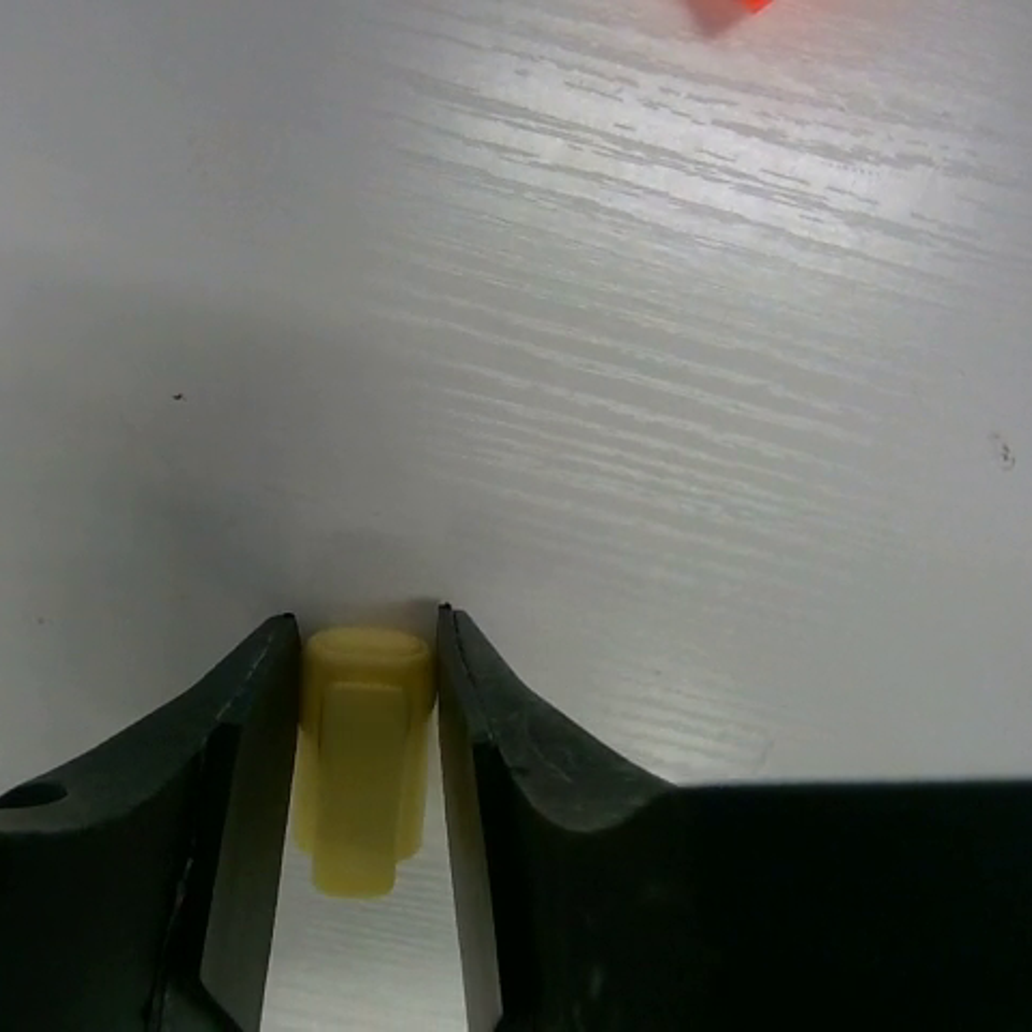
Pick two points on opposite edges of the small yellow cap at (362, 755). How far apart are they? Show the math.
Real size ≈ 4.6 cm
Edges: (353, 896), (371, 626)
Size in pixels = sqrt((371 - 353)^2 + (896 - 626)^2) = 271 px
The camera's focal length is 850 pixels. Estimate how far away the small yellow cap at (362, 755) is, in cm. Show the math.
Distance = focal length * real size / size in pixels = 850 * 4.6 / 271 = 14.4 cm
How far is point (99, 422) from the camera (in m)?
0.140
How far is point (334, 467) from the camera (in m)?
0.143
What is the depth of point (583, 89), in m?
0.127
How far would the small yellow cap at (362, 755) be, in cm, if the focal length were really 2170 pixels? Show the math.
Distance = focal length * real size / size in pixels = 2170 * 4.6 / 271 = 36.8 cm
